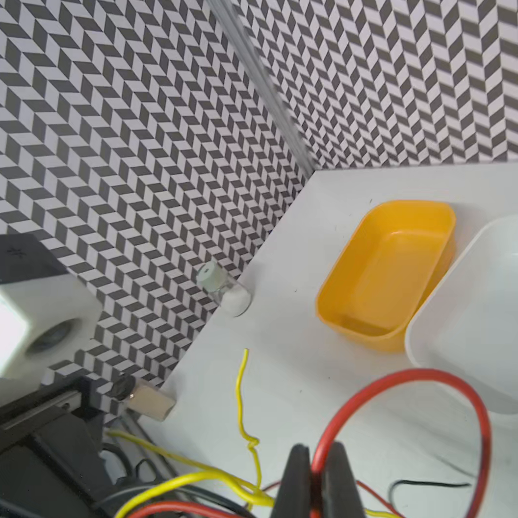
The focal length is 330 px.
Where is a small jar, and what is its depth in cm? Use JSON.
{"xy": [225, 291], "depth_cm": 72.4}
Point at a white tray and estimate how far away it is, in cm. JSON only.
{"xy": [507, 323], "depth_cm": 42.9}
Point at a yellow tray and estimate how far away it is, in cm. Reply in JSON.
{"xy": [396, 258], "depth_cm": 61.2}
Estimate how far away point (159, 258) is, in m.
0.72
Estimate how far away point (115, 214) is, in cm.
64.8
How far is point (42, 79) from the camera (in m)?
0.54
